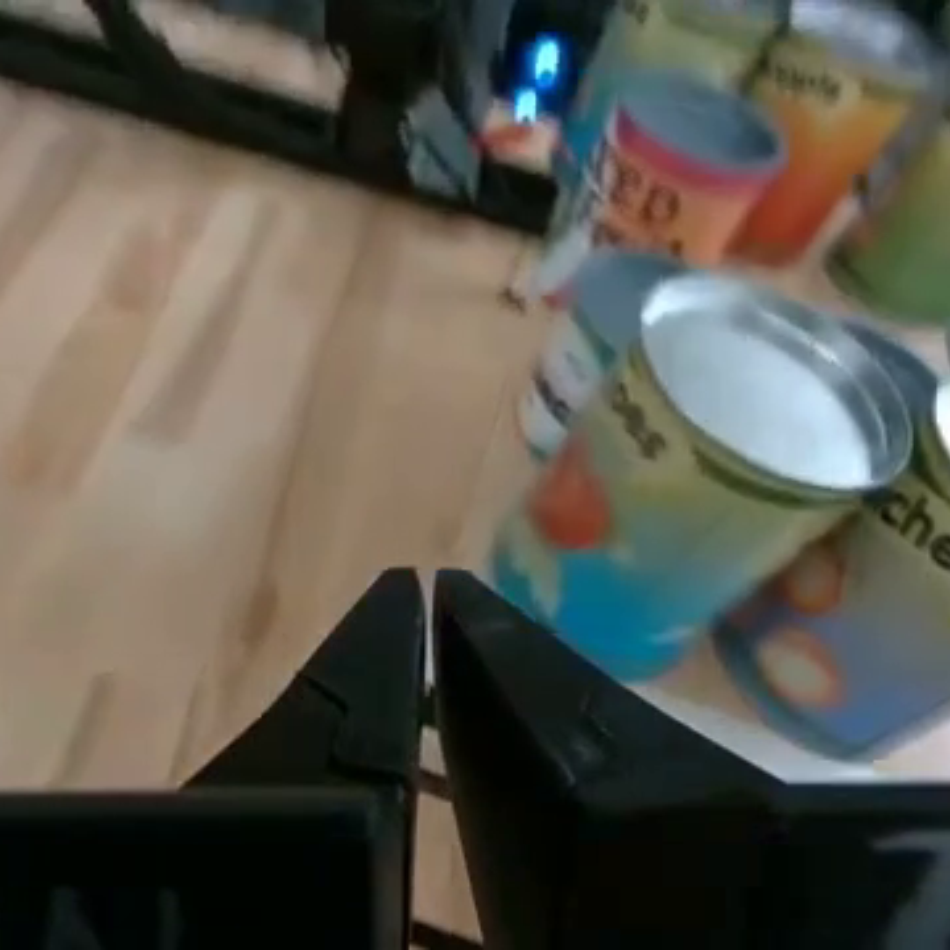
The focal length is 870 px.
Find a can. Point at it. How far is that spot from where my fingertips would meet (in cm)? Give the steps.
Where the fingertips would meet: at (443, 623), depth ~ 10.9 cm
Can: at (740, 431), depth ~ 18.3 cm
Forward = object depth - fingertip depth = 18.3 - 10.9 = 7.4 cm
Right of the fingertips ~ 7.0 cm
Down from the fingertips ~ -2.8 cm
Straight-line distance = sqrt(forward**2 + right**2 + down**2) = sqrt(7.4**2 + 7.0**2 + (-2.8)**2) = 10.6 cm
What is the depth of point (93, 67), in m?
0.631
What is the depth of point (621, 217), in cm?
31.1
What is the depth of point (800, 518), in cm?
18.6
